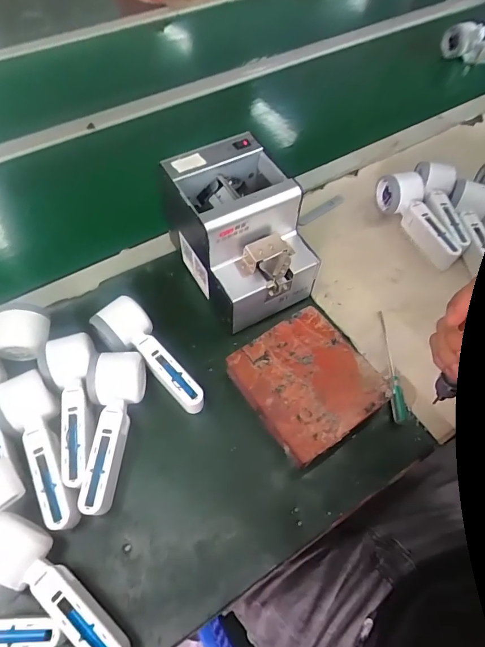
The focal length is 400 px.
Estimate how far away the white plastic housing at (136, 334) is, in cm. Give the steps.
Opposite edges: (111, 302), (195, 414)
Actual size parallel to the image plane ≈ 16.4 cm
Size in the image = √((195 − 111)² + (414 − 302)²) = 140 px
Depth = focal length × actual size / size in the image = 400 × 16.4 / 140 = 46.9 cm
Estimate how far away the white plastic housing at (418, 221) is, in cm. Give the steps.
Opposite edges: (389, 174), (444, 270)
Actual size parallel to the image plane ≈ 16.5 cm
Size in the image = √((444 − 389)² + (270 − 174)²) = 111 px
Depth = focal length × actual size / size in the image = 400 × 16.5 / 111 = 59.5 cm
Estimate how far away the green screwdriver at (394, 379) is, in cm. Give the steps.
Opposite edges: (382, 312), (400, 424)
Actual size parallel to the image plane ≈ 14.1 cm
Size in the image = √((400 − 382)² + (424 − 312)²) = 113 px
Depth = focal length × actual size / size in the image = 400 × 14.1 / 113 = 49.9 cm
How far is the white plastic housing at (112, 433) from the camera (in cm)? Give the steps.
Opposite edges: (120, 352), (104, 514)
Actual size parallel to the image plane ≈ 17.5 cm
Size in the image = √((120 − 104)² + (514 − 352)²) = 163 px
Depth = focal length × actual size / size in the image = 400 × 17.5 / 163 = 42.9 cm
